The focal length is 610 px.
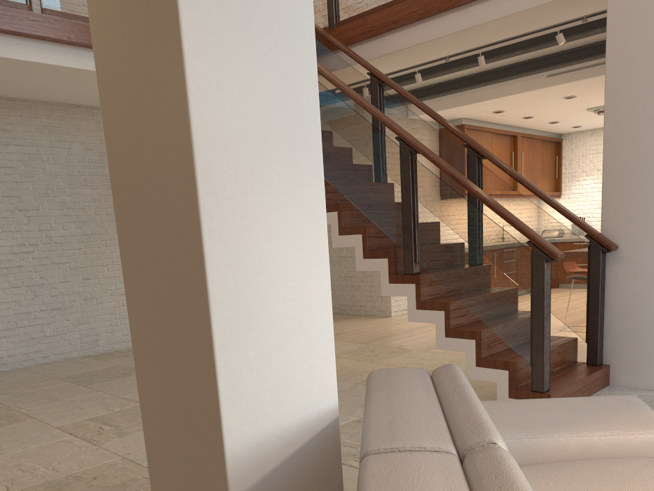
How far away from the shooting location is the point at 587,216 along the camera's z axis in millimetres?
11449

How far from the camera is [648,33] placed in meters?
4.29

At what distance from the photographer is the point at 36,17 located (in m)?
5.62

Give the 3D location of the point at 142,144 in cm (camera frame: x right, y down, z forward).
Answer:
(-49, -26, 171)

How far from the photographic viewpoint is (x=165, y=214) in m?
1.66

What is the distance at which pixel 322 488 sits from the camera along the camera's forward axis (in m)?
1.81

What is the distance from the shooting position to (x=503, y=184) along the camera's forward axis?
4990 mm

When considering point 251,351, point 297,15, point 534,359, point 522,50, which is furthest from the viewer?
point 522,50

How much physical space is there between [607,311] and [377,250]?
1.78 m

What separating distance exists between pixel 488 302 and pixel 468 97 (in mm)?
5008

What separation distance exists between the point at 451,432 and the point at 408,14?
500cm

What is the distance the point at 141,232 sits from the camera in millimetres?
1760

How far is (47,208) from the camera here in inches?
277

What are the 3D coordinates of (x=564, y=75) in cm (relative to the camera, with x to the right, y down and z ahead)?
(279, -195, 756)

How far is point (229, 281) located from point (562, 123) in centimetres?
1007

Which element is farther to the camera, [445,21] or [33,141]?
[33,141]

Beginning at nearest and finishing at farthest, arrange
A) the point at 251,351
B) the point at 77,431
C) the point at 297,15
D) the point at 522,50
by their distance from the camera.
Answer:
the point at 251,351, the point at 297,15, the point at 77,431, the point at 522,50

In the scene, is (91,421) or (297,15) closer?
(297,15)

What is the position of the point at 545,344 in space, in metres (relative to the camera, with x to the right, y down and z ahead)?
(1.40, 0.62, 3.80)

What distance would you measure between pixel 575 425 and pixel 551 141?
10288 mm

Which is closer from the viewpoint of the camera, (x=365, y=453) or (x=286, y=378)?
(x=365, y=453)

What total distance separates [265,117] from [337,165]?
11.0 feet

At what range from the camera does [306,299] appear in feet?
5.88
